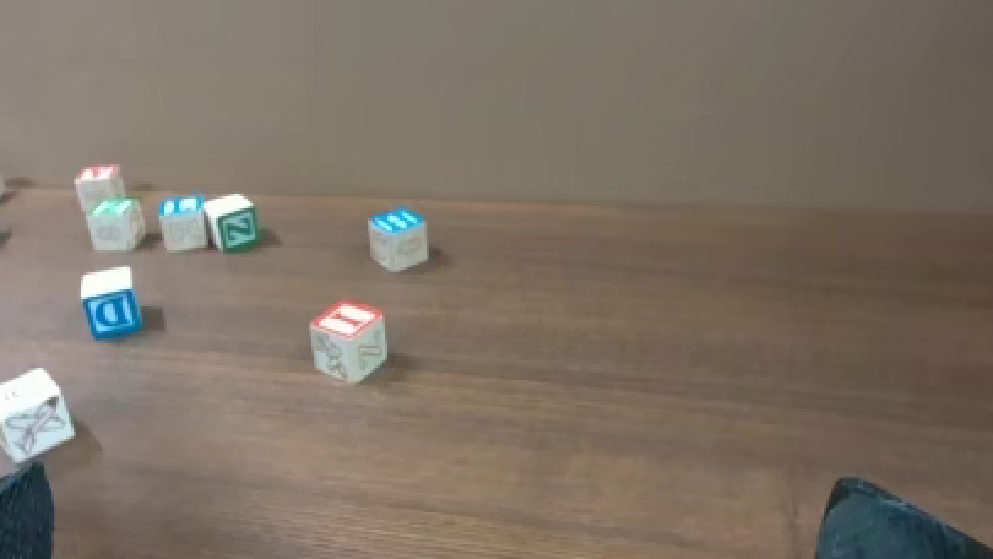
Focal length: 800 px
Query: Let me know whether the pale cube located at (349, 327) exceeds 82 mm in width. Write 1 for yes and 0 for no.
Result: 0
